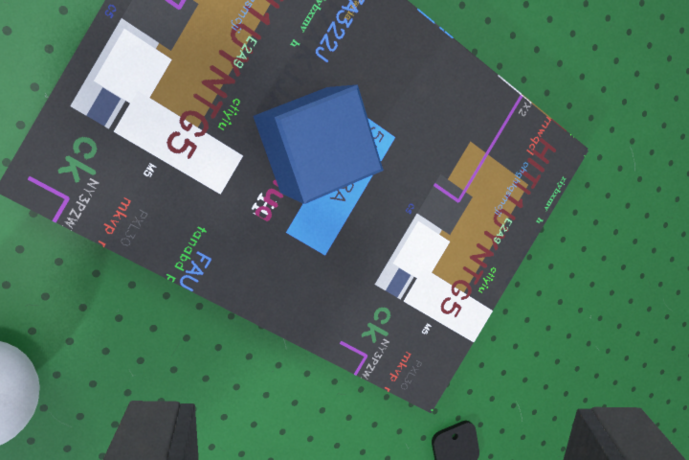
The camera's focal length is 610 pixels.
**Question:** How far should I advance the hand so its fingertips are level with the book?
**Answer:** Approx. 171 mm

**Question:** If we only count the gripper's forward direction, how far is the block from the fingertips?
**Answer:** Approx. 154 mm

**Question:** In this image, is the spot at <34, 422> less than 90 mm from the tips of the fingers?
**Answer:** Nope

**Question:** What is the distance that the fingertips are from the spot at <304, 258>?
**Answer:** Approx. 187 mm

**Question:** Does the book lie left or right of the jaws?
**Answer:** Left

